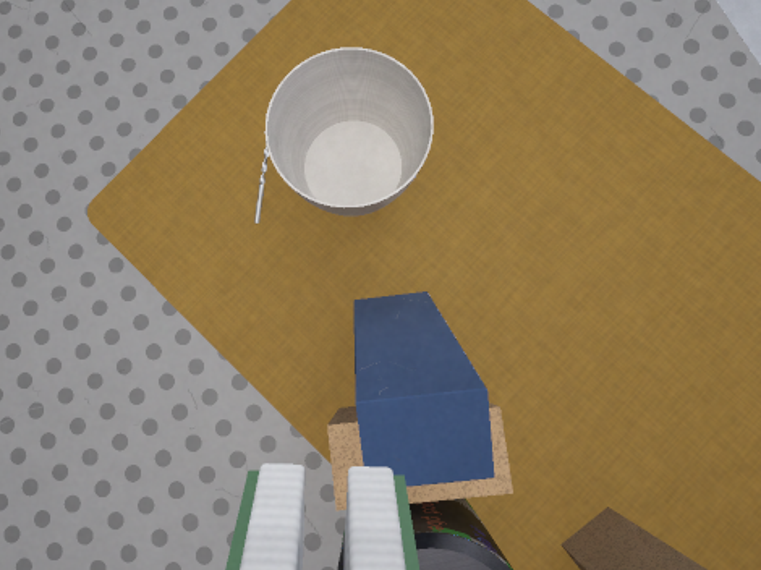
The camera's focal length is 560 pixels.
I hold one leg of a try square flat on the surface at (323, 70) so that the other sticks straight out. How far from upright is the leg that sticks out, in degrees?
83°
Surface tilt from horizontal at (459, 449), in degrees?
19°
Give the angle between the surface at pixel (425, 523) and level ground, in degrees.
90°
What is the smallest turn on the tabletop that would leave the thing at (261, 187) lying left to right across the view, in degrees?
84°
